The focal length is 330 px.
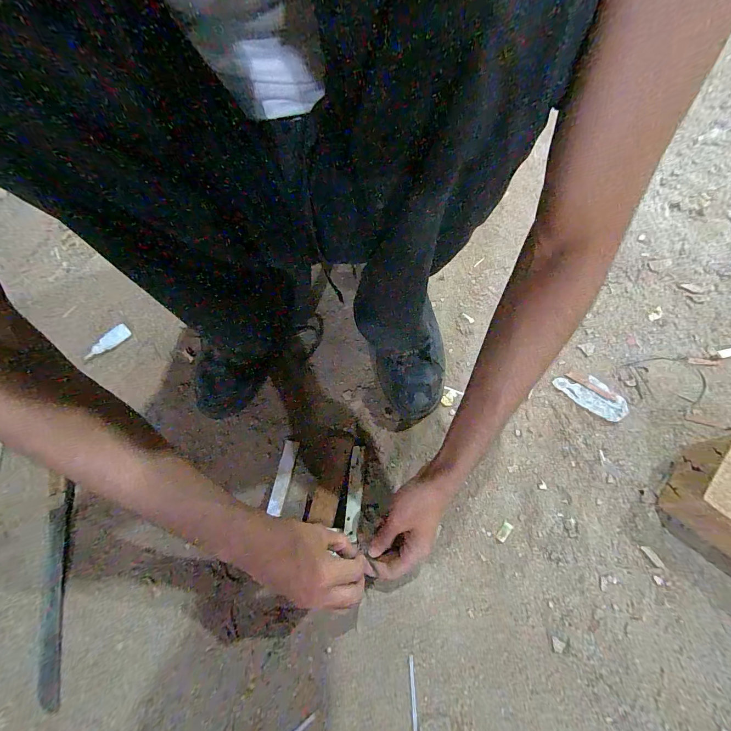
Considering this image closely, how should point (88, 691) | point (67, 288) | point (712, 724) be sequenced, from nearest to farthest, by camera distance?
1. point (712, 724)
2. point (88, 691)
3. point (67, 288)

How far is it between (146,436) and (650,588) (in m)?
0.694

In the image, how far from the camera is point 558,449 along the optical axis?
0.469 meters

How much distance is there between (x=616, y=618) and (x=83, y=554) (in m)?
0.666

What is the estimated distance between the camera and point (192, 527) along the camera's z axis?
44.6 cm

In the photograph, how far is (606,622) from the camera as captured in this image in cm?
38.0

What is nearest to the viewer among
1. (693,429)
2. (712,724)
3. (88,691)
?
(712,724)

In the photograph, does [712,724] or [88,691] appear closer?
[712,724]

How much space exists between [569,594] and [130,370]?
70.9 cm

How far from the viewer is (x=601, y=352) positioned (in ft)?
1.712

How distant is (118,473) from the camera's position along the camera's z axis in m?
0.470

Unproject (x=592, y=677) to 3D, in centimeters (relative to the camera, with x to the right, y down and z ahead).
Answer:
(25.1, 34.4, 36.1)

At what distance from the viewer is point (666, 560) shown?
1.320 feet

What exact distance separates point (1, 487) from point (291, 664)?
1.630 ft

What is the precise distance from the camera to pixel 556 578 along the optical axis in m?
0.400

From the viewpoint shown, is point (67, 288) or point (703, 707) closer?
point (703, 707)

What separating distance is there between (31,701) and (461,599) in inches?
20.70

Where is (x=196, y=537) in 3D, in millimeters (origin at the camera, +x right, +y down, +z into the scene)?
(-228, 232, 441)

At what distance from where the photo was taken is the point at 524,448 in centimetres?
47.1

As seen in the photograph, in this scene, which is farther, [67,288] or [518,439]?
[67,288]

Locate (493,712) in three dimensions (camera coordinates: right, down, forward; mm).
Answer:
(139, 378, 356)

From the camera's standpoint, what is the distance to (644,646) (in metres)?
0.369

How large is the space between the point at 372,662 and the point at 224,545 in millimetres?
230
